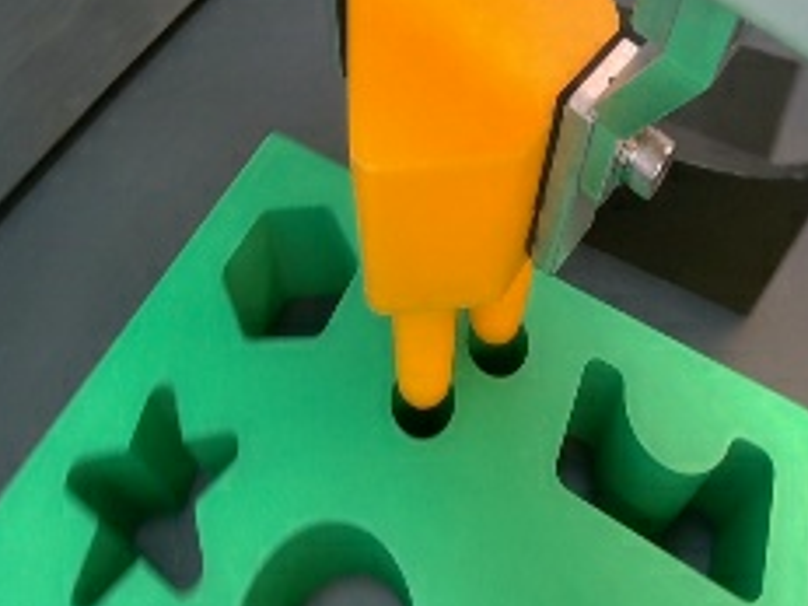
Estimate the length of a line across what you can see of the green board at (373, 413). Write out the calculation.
Actual size: about 25.2 cm
Opposite edges: (68, 413), (806, 413)
Apparent size = 806 - 68 = 738 px
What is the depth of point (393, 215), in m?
0.110
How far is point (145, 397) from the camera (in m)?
0.192
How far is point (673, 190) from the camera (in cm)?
23.7
